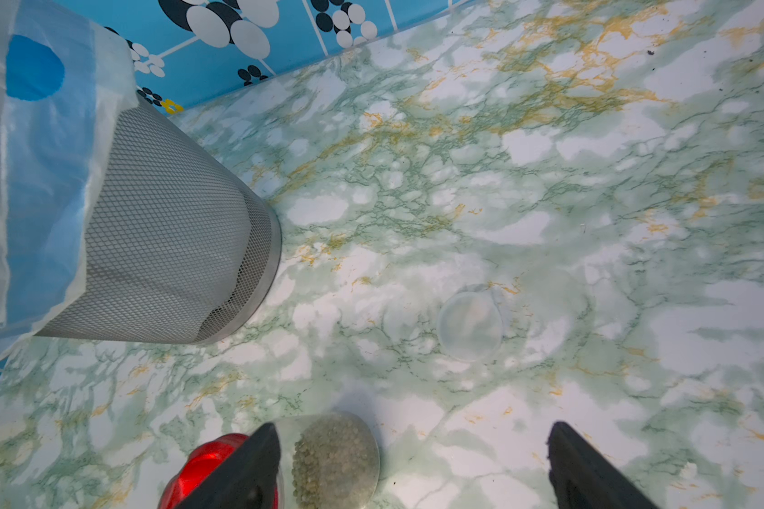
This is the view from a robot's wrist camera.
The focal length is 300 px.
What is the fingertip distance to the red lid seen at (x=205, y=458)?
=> roughly 4.7 in
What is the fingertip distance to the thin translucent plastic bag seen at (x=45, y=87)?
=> roughly 8.2 in
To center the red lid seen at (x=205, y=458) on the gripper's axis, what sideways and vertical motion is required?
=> left: 3.9 in, down: 2.3 in
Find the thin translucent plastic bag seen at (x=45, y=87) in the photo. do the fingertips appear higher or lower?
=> lower
